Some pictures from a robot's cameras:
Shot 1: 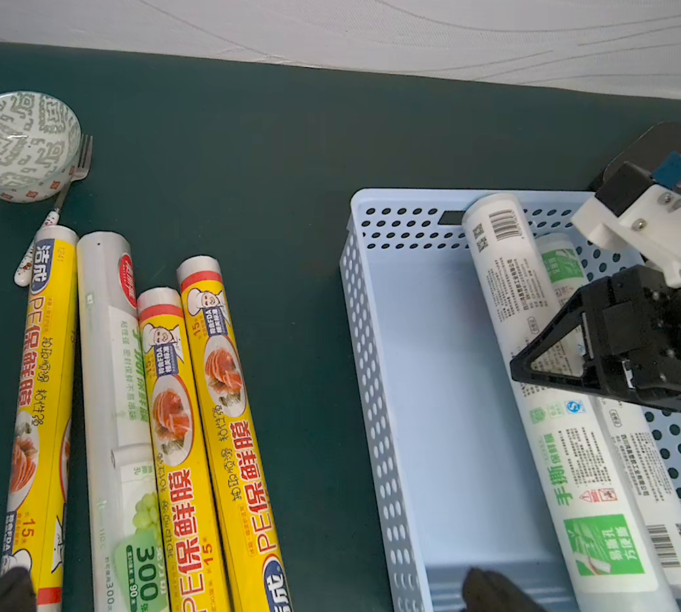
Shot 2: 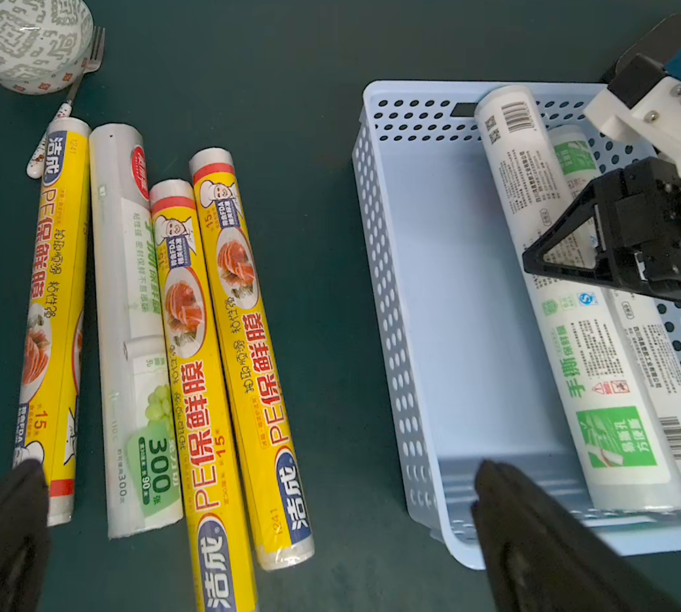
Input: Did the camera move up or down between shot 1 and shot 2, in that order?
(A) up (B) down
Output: (B)
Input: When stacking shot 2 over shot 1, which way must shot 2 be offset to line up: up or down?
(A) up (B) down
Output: (B)
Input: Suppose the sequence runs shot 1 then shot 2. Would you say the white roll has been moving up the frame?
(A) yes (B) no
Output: (A)
